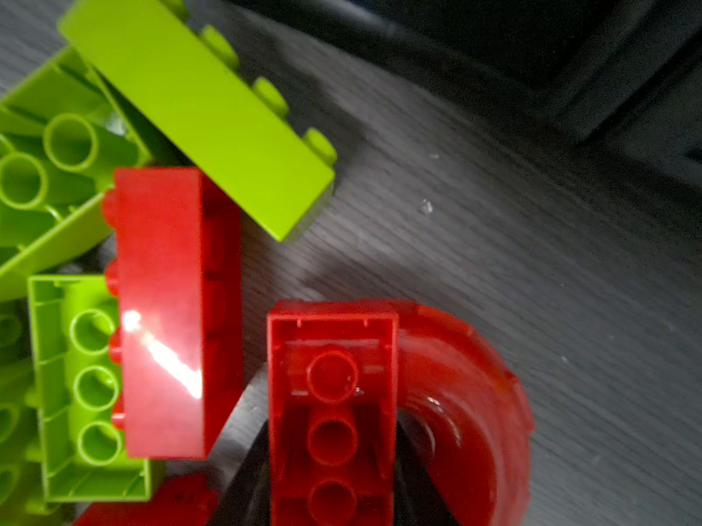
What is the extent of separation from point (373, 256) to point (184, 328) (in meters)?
0.058

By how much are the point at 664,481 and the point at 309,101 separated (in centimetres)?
17.6

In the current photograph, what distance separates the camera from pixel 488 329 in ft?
0.341

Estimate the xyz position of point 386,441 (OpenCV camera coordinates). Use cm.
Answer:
(0.9, 4.2, 7.4)

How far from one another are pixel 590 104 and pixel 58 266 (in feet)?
0.476

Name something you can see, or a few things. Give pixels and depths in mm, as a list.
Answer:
- upside-down red lego [333, 410]: 75 mm

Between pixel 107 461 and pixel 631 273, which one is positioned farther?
pixel 631 273

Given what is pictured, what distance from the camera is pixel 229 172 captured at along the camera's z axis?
6.4 centimetres

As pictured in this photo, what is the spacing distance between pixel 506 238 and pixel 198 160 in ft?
0.311

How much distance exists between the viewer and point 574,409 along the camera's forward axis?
10.8cm

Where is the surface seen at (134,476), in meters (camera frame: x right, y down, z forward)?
(-0.069, 0.064, 0.090)

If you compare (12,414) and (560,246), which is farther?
(560,246)

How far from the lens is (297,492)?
70 millimetres

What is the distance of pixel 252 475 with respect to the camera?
0.069 metres

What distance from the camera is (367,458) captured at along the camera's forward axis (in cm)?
7.8

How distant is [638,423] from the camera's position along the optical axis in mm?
111

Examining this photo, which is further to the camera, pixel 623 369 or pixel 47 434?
pixel 623 369

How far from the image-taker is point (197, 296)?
0.066 meters
